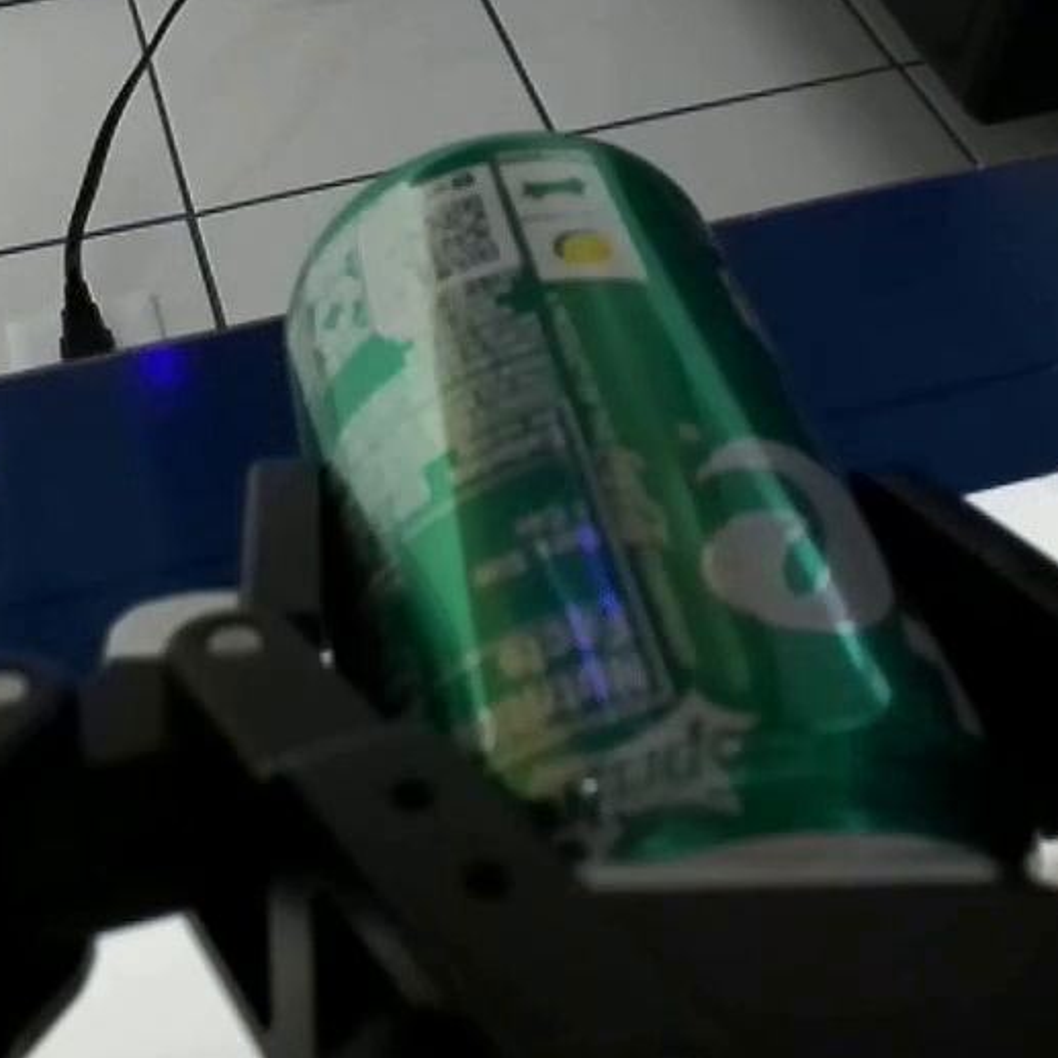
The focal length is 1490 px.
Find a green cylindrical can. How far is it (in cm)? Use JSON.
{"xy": [698, 715], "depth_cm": 12.2}
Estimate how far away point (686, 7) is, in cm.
87.7
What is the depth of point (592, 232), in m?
0.163
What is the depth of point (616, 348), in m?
0.149
